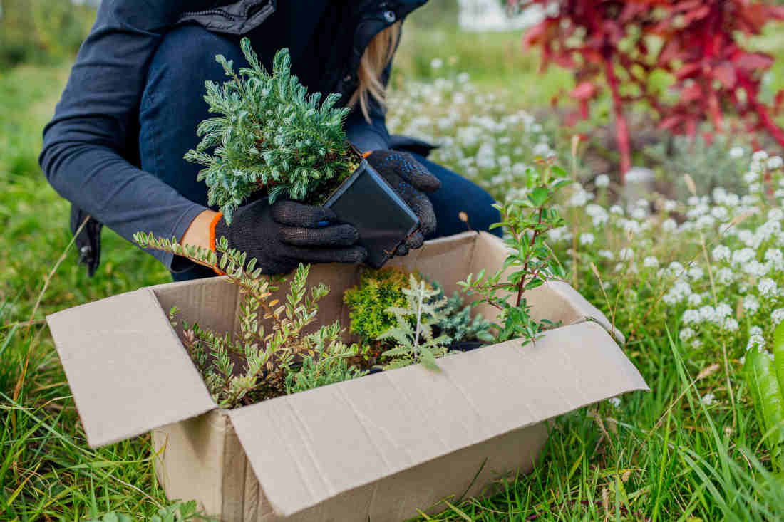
The longest visible dimension of the black plastic plant pot at (373, 211) is 13.8 cm.
Width-wise, the black plastic plant pot at (373, 211) comes in at 7.6 cm.
From the image, the width of the black knit glove at (289, 236) is estimated at 8.6 cm.
The segment joining the orange glove cuff at (212, 238) and the black plastic plant pot at (373, 211) has a length of 20.2 cm.
